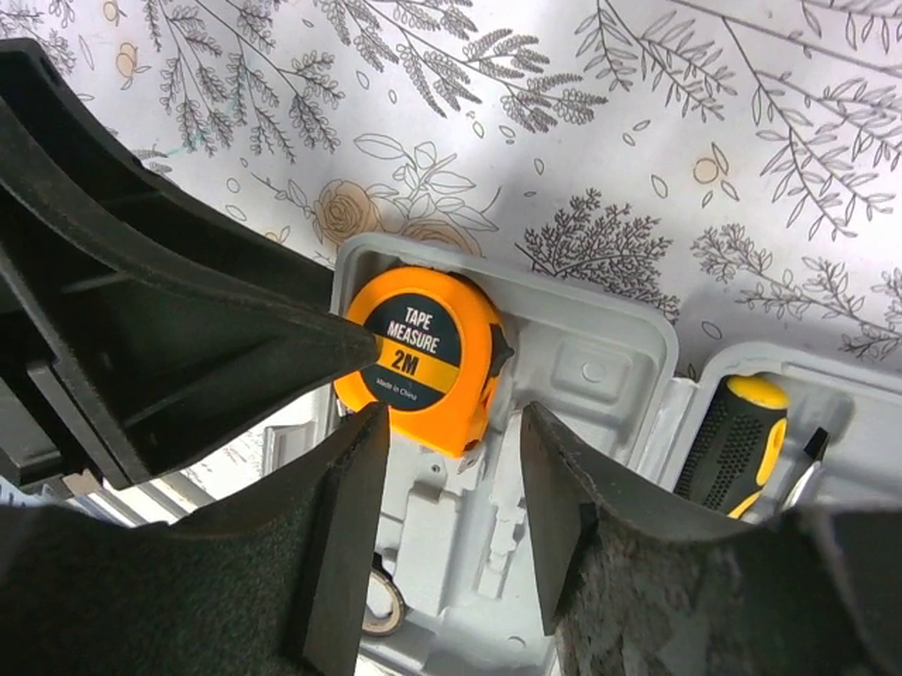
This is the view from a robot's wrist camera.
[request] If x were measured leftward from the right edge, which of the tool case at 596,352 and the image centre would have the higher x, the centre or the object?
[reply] The centre
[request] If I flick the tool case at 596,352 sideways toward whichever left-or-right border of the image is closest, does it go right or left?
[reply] Right
